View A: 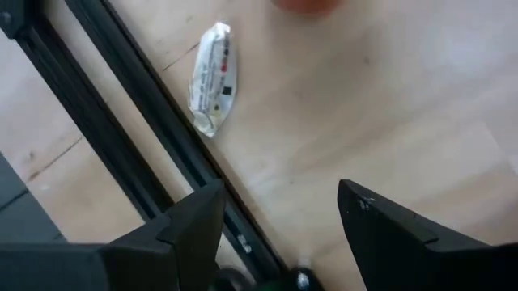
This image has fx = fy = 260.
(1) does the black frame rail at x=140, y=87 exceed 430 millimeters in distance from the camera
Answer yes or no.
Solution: no
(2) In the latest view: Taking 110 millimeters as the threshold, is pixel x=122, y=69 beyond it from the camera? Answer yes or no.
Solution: yes
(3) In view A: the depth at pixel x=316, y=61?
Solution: 178 millimeters
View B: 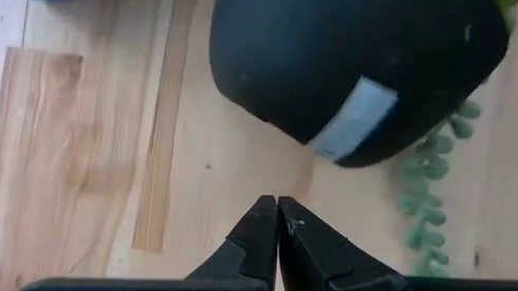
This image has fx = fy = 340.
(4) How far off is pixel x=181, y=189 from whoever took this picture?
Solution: 176 millimeters
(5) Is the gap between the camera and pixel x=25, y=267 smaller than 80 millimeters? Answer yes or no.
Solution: no
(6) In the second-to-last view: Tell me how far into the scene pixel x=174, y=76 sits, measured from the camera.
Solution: 201 millimeters
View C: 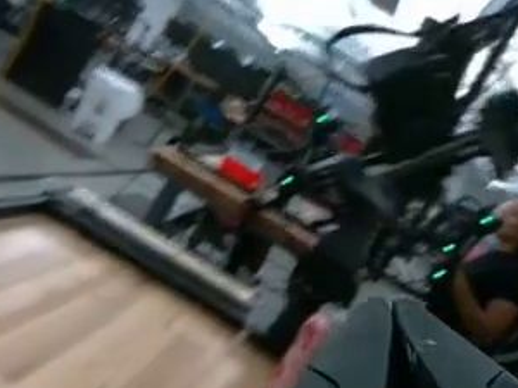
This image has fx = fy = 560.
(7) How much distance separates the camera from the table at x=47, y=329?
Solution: 523 millimeters
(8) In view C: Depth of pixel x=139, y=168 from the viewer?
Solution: 5515 millimeters
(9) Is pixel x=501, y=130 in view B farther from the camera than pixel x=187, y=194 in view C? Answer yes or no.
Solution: no
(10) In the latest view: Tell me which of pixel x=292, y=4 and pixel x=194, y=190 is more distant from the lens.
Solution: pixel x=292, y=4
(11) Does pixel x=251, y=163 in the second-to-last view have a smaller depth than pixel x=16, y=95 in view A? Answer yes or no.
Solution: yes
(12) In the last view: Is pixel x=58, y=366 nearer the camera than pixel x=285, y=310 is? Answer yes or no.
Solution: yes
